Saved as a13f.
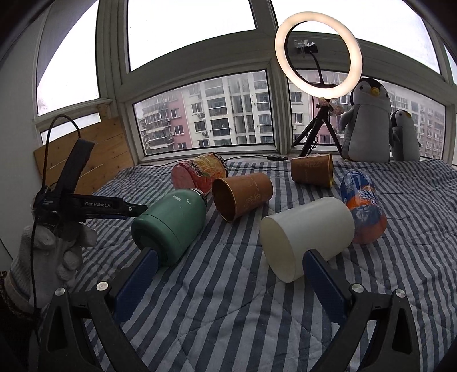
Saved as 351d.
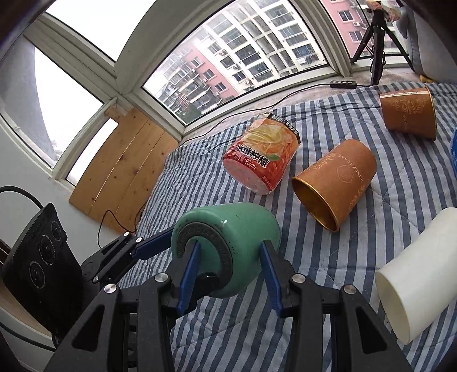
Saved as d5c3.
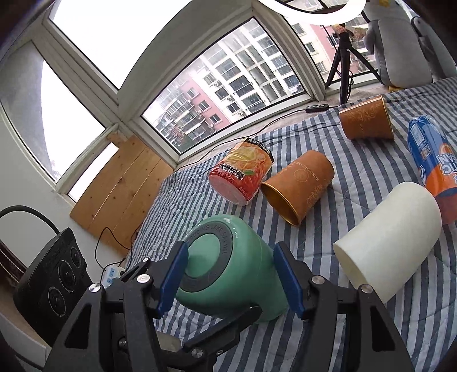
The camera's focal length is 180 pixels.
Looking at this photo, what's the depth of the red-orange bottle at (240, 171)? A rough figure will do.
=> 0.26 meters.
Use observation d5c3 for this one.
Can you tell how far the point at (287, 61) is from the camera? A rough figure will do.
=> 0.37 meters.
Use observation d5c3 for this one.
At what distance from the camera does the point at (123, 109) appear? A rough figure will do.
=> 0.59 meters.
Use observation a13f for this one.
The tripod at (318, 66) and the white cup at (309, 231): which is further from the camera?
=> The tripod.
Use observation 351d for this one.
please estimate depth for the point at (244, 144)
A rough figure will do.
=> 0.21 meters.
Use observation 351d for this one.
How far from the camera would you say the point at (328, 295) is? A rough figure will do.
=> 0.07 meters.
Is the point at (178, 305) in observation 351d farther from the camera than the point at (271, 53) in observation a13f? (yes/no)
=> No.
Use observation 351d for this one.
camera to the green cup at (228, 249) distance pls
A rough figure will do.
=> 0.11 meters.
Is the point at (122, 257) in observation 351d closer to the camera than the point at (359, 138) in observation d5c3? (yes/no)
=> Yes.
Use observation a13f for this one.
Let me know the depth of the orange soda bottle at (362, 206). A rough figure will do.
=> 0.17 meters.
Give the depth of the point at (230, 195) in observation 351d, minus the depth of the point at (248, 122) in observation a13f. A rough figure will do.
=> -0.31 meters.
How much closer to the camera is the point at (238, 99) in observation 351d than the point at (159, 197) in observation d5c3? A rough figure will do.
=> 0.11 meters.
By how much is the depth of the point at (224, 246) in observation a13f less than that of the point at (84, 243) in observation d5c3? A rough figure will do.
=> 0.21 meters.
